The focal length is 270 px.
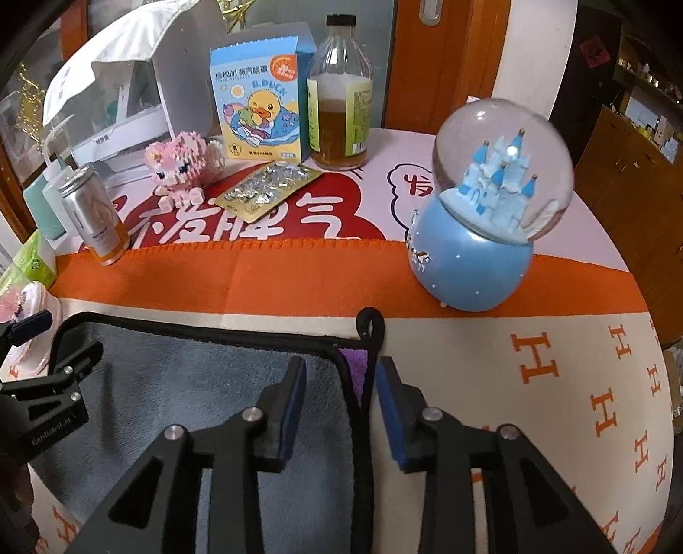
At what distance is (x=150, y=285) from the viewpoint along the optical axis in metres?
0.201

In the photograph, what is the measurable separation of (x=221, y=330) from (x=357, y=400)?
106 mm

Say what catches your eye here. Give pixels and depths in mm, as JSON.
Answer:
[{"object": "snow globe", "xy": [486, 214], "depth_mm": 149}]

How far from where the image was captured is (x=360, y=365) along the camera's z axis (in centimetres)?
15.6

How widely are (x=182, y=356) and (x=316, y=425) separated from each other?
10.5 centimetres

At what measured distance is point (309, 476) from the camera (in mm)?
114

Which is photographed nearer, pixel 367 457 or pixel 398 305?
pixel 367 457

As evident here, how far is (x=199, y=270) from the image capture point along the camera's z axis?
213mm

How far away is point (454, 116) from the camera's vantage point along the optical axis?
137mm

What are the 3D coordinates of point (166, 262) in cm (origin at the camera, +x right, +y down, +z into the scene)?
(-17.0, -1.7, 21.8)

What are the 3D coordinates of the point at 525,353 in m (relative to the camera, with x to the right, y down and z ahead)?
(0.153, 0.060, 0.174)

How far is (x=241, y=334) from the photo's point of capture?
168 mm

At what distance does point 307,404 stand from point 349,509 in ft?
0.223

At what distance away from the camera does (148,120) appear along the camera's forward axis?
241 millimetres

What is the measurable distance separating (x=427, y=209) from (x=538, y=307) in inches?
5.91

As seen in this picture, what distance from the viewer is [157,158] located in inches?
8.79

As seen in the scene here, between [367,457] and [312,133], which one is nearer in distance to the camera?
[367,457]

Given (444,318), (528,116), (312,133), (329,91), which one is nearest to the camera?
(528,116)
